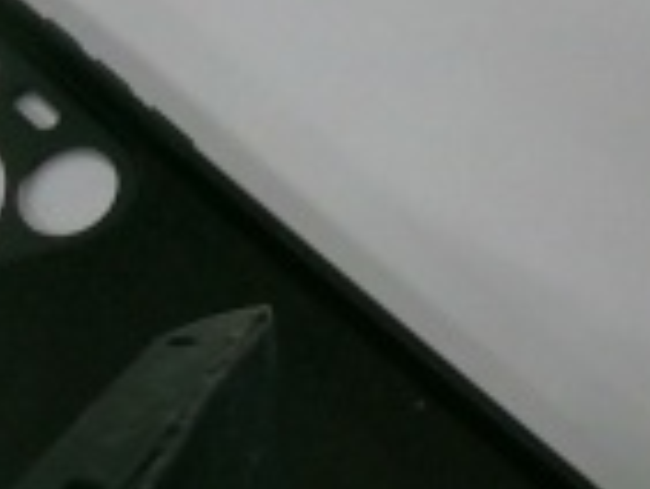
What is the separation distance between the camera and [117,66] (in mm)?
198

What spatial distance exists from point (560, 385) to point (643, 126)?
0.165 ft

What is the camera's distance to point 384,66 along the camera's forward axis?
18.7 cm

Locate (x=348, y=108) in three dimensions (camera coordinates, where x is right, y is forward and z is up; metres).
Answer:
(0.005, 0.184, 0.024)

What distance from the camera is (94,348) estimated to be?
6.76 inches

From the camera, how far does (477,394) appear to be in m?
0.151

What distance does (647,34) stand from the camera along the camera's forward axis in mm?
180

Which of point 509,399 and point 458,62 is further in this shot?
point 458,62

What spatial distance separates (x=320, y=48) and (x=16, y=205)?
2.37 inches

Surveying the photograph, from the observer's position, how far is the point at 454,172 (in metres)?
0.174

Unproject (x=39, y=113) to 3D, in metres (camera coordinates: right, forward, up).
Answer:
(-0.050, 0.196, 0.023)

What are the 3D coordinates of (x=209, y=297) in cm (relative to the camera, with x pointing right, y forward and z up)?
(-1.8, 17.1, -0.9)

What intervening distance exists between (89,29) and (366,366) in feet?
0.291

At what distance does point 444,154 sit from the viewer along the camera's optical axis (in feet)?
0.578

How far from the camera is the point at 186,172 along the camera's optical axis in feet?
0.596

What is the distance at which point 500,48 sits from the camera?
7.25 inches

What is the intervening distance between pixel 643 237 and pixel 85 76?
0.104 meters

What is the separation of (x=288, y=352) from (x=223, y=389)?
0.254ft
